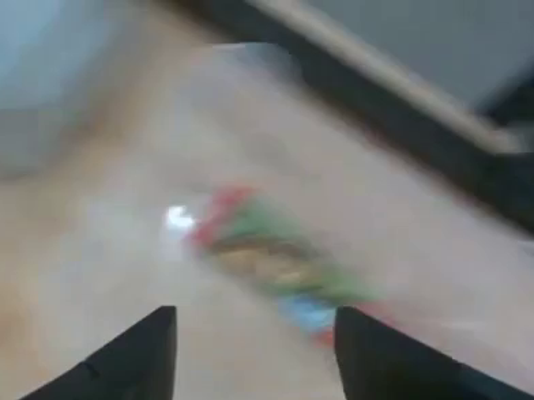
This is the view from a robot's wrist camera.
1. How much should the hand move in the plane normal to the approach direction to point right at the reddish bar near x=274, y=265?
Right 0.9 inches, then down 1.7 inches
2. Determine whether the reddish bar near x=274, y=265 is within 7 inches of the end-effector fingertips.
Yes
